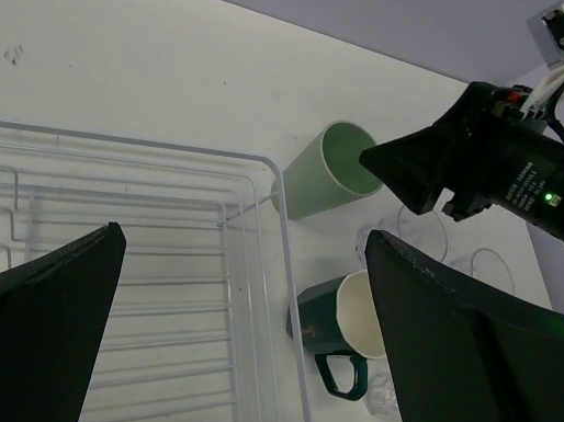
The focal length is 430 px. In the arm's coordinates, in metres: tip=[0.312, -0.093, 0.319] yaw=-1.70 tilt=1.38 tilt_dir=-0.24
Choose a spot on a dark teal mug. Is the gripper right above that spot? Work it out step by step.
Dark teal mug: at (339, 320)
Going straight down, the gripper lands at: (93, 335)
Error right in the image ≈ 0.197 m
Error up in the image ≈ 0.016 m
Image right, in the arm's axes = (cos(yaw), sin(yaw)) = (cos(-1.70), sin(-1.70)) = (-0.129, -0.992)
Image up, in the arm's axes = (-sin(yaw), cos(yaw)) = (0.992, -0.129)
Move = error right * image right + error up * image up = 0.197 * (-0.129, -0.992) + 0.016 * (0.992, -0.129) = (-0.010, -0.197) m
Target = tip + move = (0.312, -0.093) + (-0.010, -0.197) = (0.302, -0.290) m
Length of the move = sqrt((-0.010)^2 + (-0.197)^2) = 0.197 m
Lined up (within 0.02 m)? 0.197 >= 0.02, so no
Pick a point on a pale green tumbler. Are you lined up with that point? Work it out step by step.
Pale green tumbler: at (326, 178)
Going straight down, the gripper lands at: (93, 335)
Error right in the image ≈ 0.178 m
Error up in the image ≈ 0.152 m
Image right, in the arm's axes = (cos(yaw), sin(yaw)) = (cos(-1.70), sin(-1.70)) = (-0.129, -0.992)
Image up, in the arm's axes = (-sin(yaw), cos(yaw)) = (0.992, -0.129)
Move = error right * image right + error up * image up = 0.178 * (-0.129, -0.992) + 0.152 * (0.992, -0.129) = (0.128, -0.196) m
Target = tip + move = (0.312, -0.093) + (0.128, -0.196) = (0.440, -0.289) m
Length of the move = sqrt(0.128^2 + (-0.196)^2) = 0.234 m
Lined up (within 0.02 m)? 0.234 >= 0.02, so no
